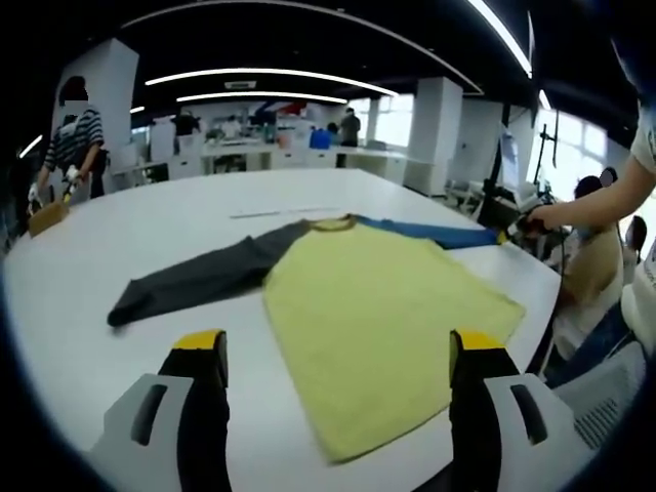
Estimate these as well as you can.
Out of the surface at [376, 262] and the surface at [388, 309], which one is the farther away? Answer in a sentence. The surface at [376, 262] is further.
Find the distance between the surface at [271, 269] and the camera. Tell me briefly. 32.7 centimetres, roughly.
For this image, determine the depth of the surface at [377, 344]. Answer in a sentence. It's about 22.2 centimetres away.
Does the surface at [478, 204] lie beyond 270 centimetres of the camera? No
